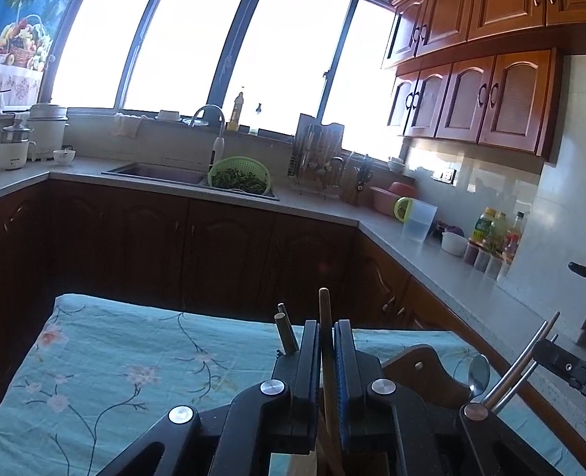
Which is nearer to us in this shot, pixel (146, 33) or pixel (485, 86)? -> Pixel (485, 86).
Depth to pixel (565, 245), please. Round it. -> 63 cm.
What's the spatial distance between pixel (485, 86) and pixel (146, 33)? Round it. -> 208 cm.
